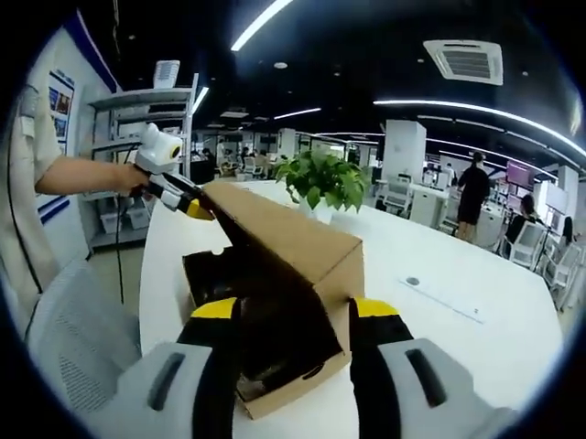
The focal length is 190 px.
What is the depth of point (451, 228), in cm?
218.6
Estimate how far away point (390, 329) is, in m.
0.067
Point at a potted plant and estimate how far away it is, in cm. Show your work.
Position in the image: (328, 183)
Opposite edges: (277, 168), (362, 202)
Span in pixels = √((362 − 277)² + (202 − 168)²) = 92 px
Physical span ≈ 34.8 cm
Depth = focal length × physical span ÷ span in pixels = 190 × 34.8 ÷ 92 = 71.9 cm
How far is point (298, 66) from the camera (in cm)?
263.9
